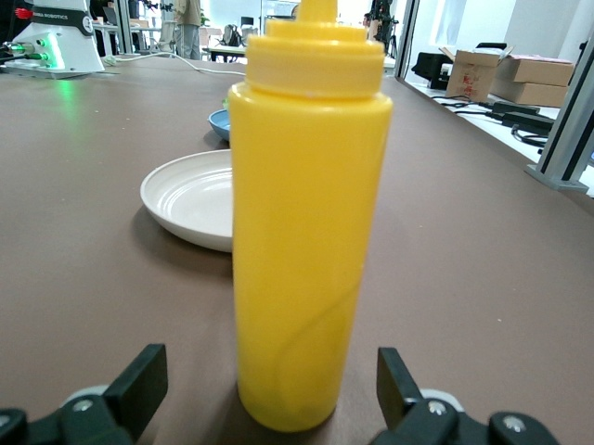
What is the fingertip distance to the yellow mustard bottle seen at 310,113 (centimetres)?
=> 11.8
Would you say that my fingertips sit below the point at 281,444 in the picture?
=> No.
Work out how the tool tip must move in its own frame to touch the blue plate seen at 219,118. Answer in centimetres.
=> left by 10.4, up by 17.3, forward by 39.0
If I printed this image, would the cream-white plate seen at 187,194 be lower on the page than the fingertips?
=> No.
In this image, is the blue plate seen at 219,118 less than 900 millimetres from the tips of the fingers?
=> Yes.
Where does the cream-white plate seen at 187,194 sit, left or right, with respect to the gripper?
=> left
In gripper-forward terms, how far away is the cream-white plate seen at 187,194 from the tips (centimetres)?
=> 17.8
